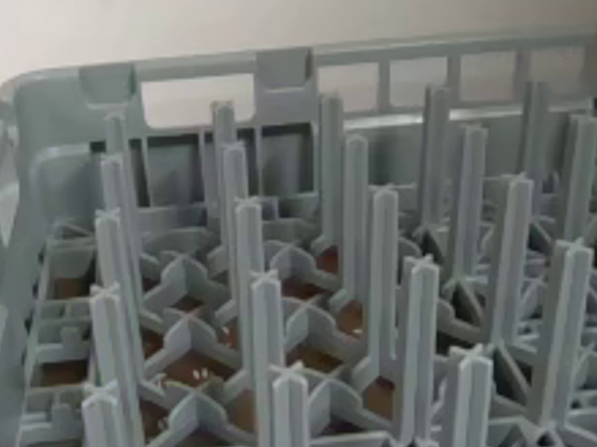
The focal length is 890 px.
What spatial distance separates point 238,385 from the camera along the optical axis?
1.212 ft

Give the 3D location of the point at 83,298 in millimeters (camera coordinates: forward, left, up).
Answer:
(428, 106, -37)

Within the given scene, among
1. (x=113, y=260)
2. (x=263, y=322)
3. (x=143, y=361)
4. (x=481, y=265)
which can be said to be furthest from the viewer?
(x=481, y=265)

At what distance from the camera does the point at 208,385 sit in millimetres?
363

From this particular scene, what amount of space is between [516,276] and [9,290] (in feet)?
0.697

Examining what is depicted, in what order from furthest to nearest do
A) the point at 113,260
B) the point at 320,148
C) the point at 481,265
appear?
the point at 320,148
the point at 481,265
the point at 113,260

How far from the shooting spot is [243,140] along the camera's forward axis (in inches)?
19.49

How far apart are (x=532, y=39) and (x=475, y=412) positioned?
0.967ft

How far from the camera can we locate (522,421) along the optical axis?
345 millimetres

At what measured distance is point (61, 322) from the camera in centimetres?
40.2

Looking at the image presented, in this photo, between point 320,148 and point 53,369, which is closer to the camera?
point 53,369

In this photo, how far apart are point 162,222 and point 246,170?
53mm

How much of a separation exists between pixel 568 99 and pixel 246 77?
0.183 m

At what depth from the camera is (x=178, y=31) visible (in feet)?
1.964

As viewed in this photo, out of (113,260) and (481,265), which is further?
(481,265)

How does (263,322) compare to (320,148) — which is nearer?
(263,322)

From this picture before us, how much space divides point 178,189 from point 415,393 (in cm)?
21.5

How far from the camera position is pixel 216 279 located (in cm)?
43.7

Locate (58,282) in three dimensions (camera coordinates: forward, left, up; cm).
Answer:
(44.8, 12.4, -3.0)

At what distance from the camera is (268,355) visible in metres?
0.301

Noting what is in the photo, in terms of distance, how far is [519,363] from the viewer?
38.0 centimetres

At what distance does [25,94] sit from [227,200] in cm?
12.0

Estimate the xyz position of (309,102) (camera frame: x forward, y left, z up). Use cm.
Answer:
(49.1, -0.5, 6.7)
